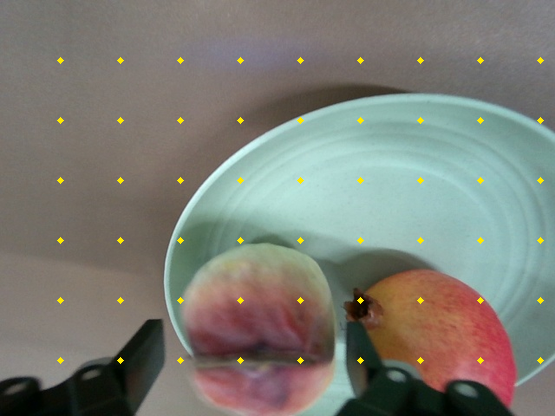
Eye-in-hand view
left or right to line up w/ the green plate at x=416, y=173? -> For the green plate at x=416, y=173, it's right.
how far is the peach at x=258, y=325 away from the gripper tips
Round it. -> The gap is 1 inch.
